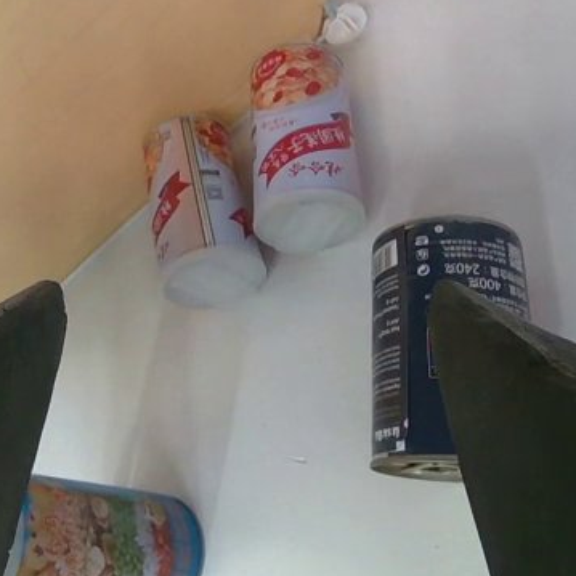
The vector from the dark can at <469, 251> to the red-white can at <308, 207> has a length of 10 cm.
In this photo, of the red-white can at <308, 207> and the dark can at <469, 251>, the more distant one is the red-white can.
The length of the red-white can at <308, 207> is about 13 cm.
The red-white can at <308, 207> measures 6 cm across.
